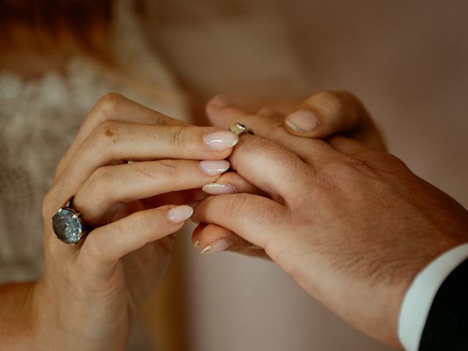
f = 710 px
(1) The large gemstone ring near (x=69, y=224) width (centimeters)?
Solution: 1.9
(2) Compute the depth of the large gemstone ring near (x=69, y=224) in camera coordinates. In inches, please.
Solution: 12.3
